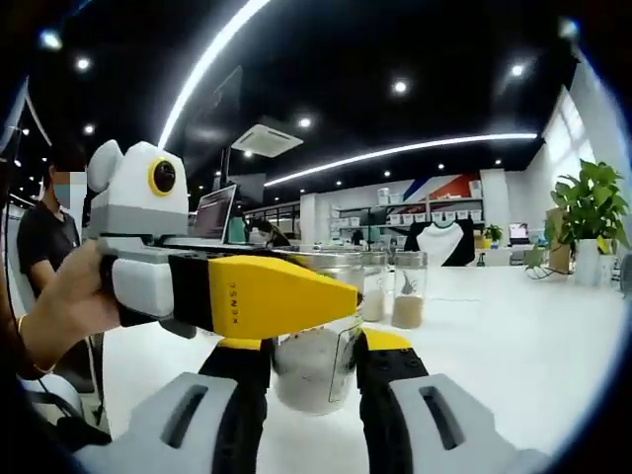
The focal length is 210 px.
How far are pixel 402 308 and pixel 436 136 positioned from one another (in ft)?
14.118

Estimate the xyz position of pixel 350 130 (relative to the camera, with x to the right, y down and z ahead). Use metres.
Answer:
(0.660, -1.921, 3.398)

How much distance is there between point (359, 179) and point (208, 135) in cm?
528.4

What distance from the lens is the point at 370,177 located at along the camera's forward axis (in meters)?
5.457

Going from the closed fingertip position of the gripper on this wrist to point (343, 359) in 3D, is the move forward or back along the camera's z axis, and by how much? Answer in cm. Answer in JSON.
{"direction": "back", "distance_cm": 4.5}

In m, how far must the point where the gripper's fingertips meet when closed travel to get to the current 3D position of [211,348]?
0.201

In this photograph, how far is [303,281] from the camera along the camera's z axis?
6.2 cm

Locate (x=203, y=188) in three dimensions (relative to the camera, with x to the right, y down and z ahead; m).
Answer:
(-2.838, -1.263, 4.775)

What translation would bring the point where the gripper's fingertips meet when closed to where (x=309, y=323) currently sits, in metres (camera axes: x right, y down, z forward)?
(-0.013, -0.028, -0.065)

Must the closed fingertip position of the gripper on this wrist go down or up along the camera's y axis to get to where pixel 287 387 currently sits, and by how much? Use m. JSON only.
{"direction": "down", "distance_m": 0.019}

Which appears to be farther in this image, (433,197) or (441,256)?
(433,197)

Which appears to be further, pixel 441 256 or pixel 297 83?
pixel 297 83

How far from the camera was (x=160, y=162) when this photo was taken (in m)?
0.105

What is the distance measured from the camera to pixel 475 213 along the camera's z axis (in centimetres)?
357.9

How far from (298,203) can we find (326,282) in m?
6.014

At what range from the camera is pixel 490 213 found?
3352 millimetres

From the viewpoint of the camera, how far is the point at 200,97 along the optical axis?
202.6 cm

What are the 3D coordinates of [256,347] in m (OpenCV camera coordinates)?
(-0.026, 0.050, 0.083)

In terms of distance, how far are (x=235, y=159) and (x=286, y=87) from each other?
2.378 metres

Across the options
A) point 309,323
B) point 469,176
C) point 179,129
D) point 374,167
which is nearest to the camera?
point 309,323

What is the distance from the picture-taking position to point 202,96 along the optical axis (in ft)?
6.622

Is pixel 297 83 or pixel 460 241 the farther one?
pixel 297 83

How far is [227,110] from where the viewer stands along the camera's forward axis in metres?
0.639

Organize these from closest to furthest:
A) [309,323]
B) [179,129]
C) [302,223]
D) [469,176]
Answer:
[309,323] < [179,129] < [469,176] < [302,223]

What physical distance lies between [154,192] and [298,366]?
13.2cm

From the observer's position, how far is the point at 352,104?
2600 millimetres

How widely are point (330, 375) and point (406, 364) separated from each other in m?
0.035
